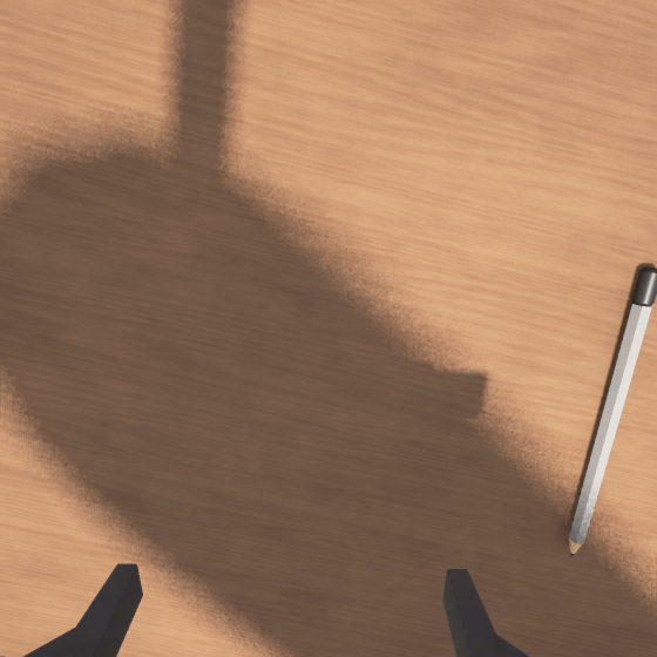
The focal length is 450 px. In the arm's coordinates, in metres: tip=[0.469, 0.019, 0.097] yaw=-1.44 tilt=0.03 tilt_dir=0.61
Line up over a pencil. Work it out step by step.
Pencil: pixel (614, 402)
Spot straight below the gripper: (311, 422)
Offset right in the image ≈ 0.121 m
Offset up in the image ≈ 0.016 m
Image right, in the arm's axes = (cos(yaw), sin(yaw)) = (cos(-1.44), sin(-1.44)) = (0.130, -0.991)
Image up, in the arm's axes = (-sin(yaw), cos(yaw)) = (0.991, 0.130)
Move = offset right × image right + offset up × image up = 0.121 × (0.130, -0.991) + 0.016 × (0.991, 0.130) = (0.032, -0.118) m
Target = tip + move = (0.469, 0.019) + (0.032, -0.118) = (0.501, -0.099) m
Length of the move = √(0.032² + (-0.118)²) = 0.122 m
Lined up before the move (within 0.02 m)? 0.122 ≥ 0.02, so no
